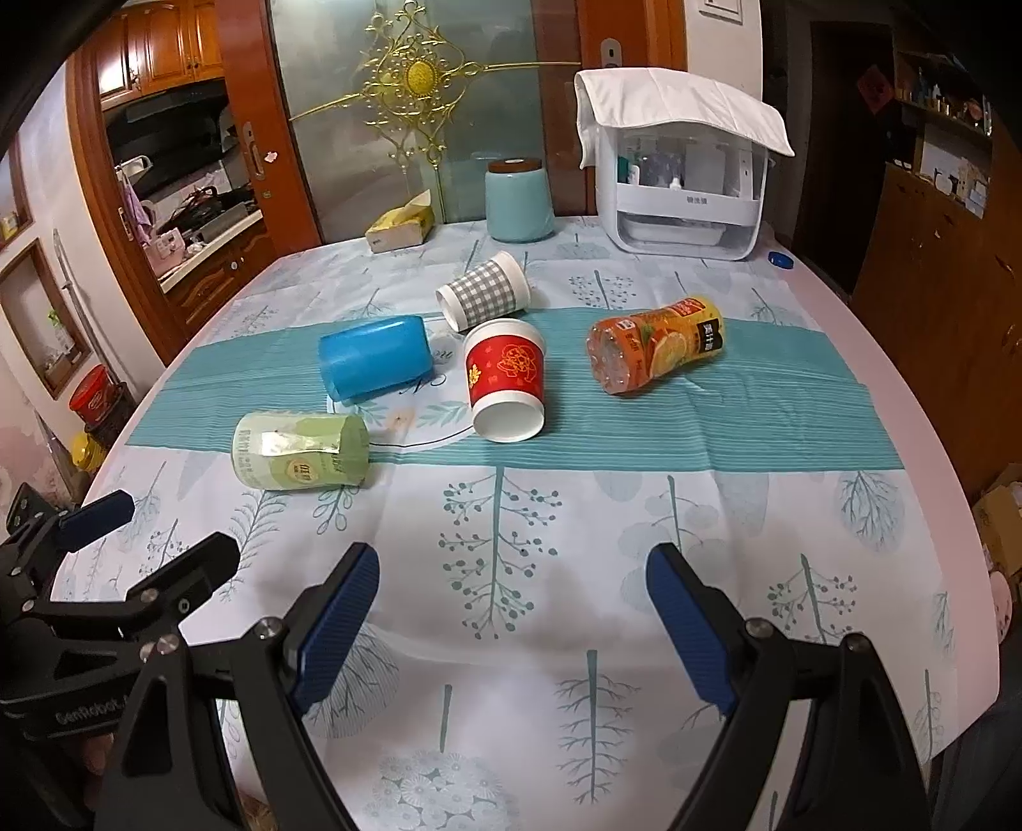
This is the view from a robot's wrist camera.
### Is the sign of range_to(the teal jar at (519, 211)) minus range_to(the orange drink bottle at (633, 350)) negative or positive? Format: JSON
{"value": "positive"}

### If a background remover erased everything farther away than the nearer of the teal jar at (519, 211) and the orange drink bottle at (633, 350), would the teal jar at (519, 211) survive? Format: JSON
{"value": "no"}

